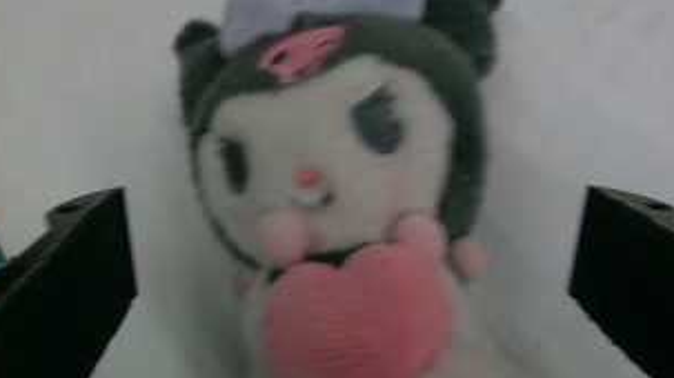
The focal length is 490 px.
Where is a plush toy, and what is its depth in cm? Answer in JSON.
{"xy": [334, 116], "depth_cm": 9.4}
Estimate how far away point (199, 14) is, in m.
0.176
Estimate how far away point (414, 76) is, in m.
0.096
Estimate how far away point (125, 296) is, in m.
0.094
